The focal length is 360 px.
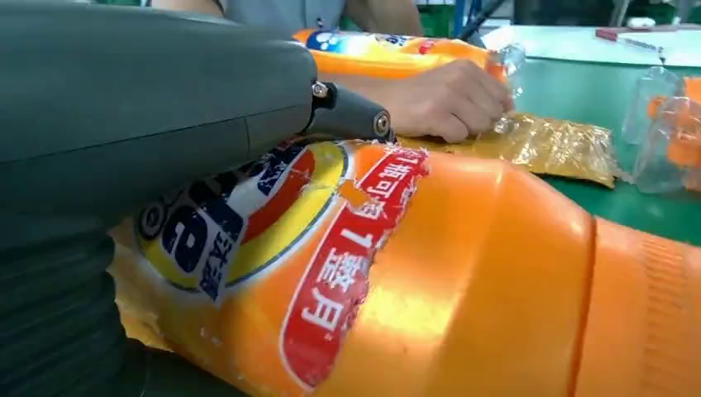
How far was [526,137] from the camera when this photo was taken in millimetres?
302

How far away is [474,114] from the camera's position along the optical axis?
300 millimetres

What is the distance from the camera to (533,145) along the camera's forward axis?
11.41 inches

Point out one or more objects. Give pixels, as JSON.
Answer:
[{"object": "bottle", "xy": [464, 273]}]

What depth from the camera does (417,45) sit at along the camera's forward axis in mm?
404

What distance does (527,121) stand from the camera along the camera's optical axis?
0.334 meters

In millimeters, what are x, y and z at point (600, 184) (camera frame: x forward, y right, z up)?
(252, 176, 11)

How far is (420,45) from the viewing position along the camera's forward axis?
40.2 centimetres

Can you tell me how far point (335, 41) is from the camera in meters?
0.453

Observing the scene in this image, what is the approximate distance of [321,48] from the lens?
0.456m
